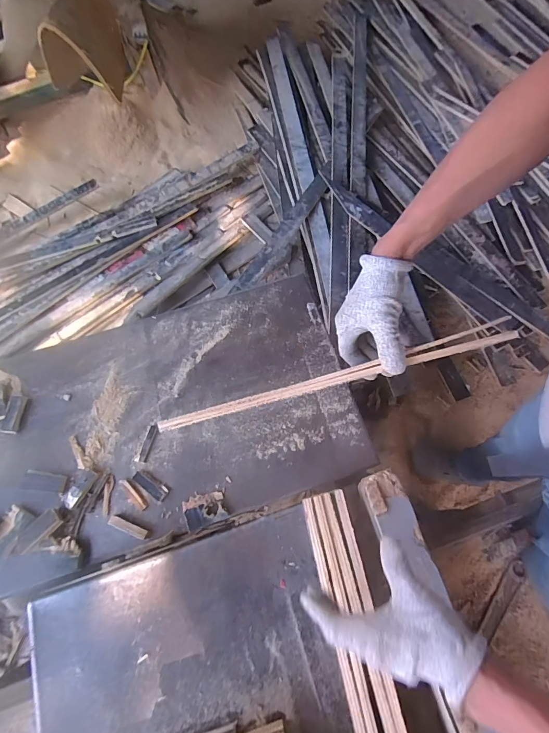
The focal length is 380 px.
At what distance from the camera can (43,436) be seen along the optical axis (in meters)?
0.66

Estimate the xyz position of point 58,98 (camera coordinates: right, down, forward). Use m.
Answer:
(-0.905, -1.138, 1.624)

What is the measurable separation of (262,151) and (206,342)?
4.541ft

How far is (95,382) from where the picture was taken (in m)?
0.69

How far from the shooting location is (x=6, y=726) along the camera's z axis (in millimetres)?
615

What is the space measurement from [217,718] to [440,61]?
280.3 cm

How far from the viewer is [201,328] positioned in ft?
2.34

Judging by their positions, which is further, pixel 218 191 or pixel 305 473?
pixel 218 191

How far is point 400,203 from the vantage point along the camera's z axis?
1.58 m

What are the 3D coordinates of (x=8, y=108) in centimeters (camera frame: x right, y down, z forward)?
(-105.1, -103.3, 154.8)

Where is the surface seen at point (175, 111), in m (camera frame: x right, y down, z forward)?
(-0.461, -1.214, 1.785)

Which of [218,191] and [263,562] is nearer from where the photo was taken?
[263,562]

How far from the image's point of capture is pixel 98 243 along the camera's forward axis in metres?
1.55

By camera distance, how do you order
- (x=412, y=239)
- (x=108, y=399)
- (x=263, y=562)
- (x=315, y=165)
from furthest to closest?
(x=315, y=165) → (x=108, y=399) → (x=263, y=562) → (x=412, y=239)

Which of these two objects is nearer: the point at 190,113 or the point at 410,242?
the point at 410,242

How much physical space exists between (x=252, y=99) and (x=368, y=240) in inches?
42.37

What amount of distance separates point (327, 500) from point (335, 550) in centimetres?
6.6

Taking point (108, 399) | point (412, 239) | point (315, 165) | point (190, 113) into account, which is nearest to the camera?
point (412, 239)

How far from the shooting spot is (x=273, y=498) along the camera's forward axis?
61.9cm

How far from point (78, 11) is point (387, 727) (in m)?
2.03

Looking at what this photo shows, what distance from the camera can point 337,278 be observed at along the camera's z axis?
138.1 centimetres

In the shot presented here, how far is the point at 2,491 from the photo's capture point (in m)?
0.63

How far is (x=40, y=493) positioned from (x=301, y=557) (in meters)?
0.42
